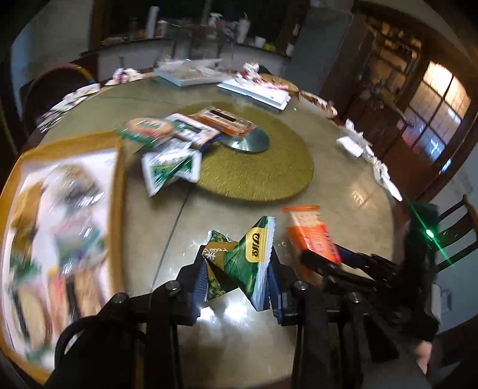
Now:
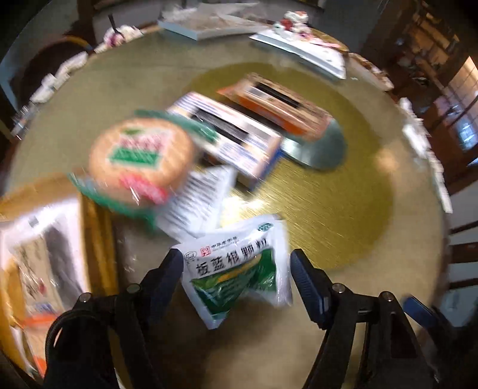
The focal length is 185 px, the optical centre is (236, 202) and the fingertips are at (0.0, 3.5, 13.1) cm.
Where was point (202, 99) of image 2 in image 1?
[180, 116]
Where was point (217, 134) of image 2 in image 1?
[185, 129]
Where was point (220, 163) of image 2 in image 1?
[185, 139]
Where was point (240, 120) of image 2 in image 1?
[198, 124]
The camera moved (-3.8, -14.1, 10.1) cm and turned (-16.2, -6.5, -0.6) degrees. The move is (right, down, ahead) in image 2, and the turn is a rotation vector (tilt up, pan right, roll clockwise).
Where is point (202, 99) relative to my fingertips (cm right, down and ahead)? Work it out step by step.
Match in image 1: (180, 116)
Lens distortion: too large to triangulate
Depth by eye ≈ 15.5 cm
Right of the camera ≈ -3.3 cm
Down from the camera ≈ -9.8 cm
From the fingertips = (right, down, depth) − fingertips = (-3.3, -9.8, 15.5) − (0.0, 3.5, 13.1) = (-3.3, -13.3, 2.4) cm
Between the fingers? no
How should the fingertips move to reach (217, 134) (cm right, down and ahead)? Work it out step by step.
Match in image 1: (185, 129)
Lens distortion: too large to triangulate
Depth by eye ≈ 14.2 cm
Right of the camera ≈ -1.5 cm
Down from the camera ≈ -5.5 cm
From the fingertips = (right, down, depth) − fingertips = (-1.5, -5.5, 14.2) − (0.0, 3.5, 13.1) = (-1.5, -9.0, 1.1) cm
Between the fingers? no
